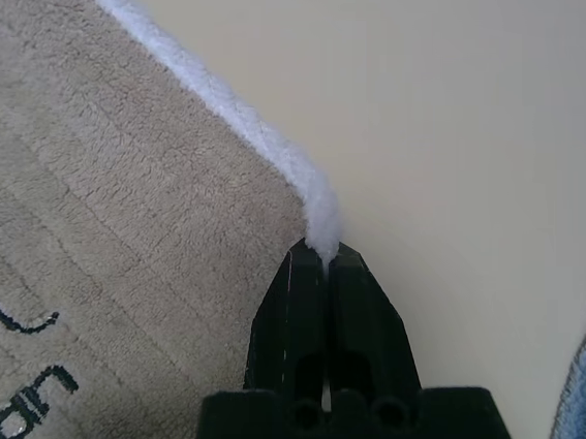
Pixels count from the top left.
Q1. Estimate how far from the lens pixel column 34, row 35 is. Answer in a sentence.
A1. From the viewpoint of this photo, pixel column 34, row 35 is 138 mm away.

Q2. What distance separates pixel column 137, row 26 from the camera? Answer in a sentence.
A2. Seen from the camera, pixel column 137, row 26 lies at a depth of 150 mm.

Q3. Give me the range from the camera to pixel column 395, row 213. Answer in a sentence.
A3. The distance between the lens and pixel column 395, row 213 is 168 mm.

